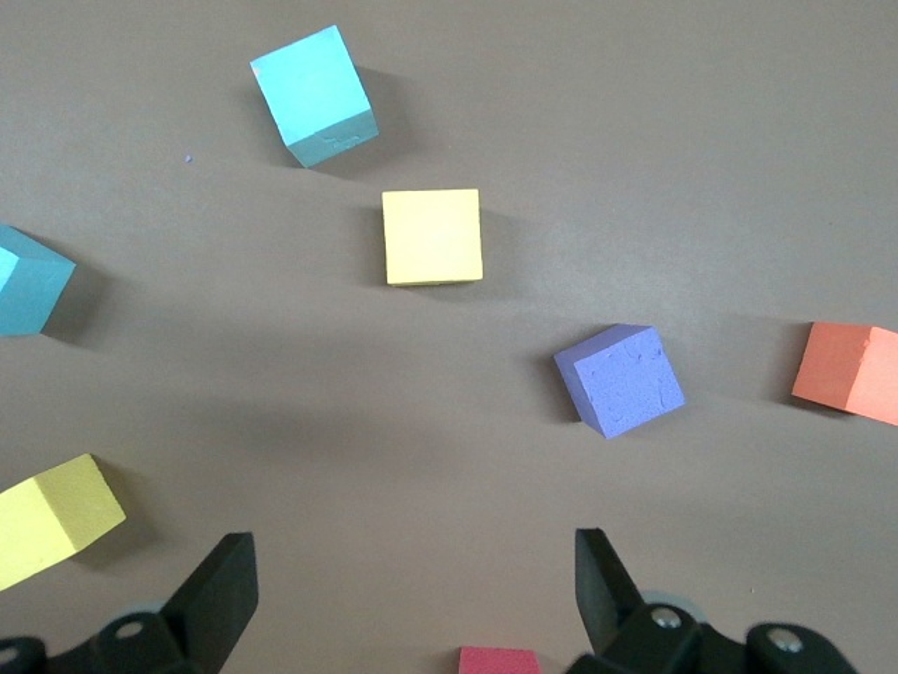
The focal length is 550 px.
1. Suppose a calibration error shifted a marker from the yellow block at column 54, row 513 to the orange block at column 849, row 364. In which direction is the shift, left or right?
Right
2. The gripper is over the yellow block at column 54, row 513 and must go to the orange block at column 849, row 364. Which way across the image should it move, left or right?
Right
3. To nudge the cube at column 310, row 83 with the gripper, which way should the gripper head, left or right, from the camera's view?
Left
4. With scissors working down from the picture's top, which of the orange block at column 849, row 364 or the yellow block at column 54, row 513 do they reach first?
The orange block
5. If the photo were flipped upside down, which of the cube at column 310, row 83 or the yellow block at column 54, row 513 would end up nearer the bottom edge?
The cube
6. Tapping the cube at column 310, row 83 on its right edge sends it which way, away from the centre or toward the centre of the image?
Away from the centre
